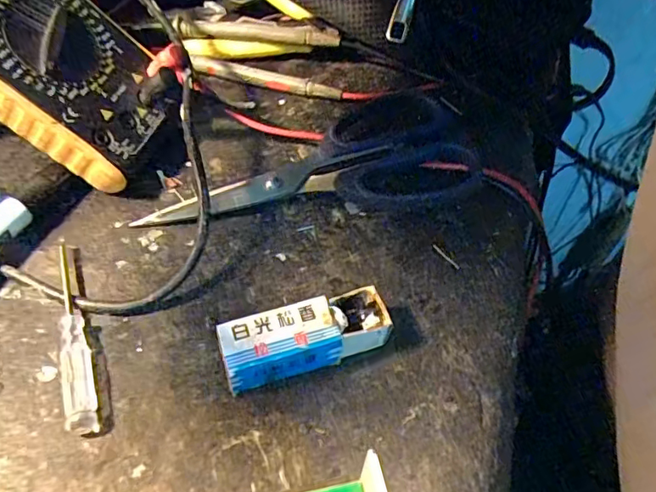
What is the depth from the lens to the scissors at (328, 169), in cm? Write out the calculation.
Edges: (128, 224), (481, 173)
Actual span across the view ≈ 19.4 cm
Apparent span = √((481 - 128)² + (224 - 173)²) = 357 px
Focal length ≈ 530 px
Distance from the camera = focal length × actual span / apparent span = 530 × 19.4 / 357 = 28.8 cm
